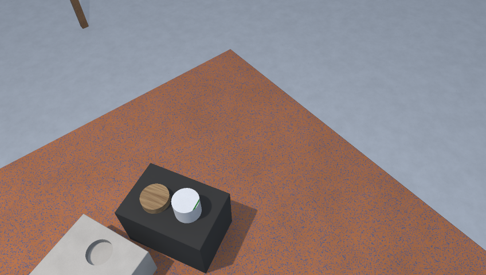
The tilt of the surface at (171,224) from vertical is 90°.
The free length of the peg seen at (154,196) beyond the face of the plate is 1.0 centimeters.
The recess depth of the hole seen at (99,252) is 0.8 centimeters.
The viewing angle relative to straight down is 38°.
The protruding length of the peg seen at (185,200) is 2.4 centimeters.
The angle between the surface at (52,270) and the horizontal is 0°.
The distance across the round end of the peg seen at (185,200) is 3.0 centimeters.
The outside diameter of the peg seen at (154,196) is 3.3 centimeters.
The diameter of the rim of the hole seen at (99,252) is 2.9 centimeters.
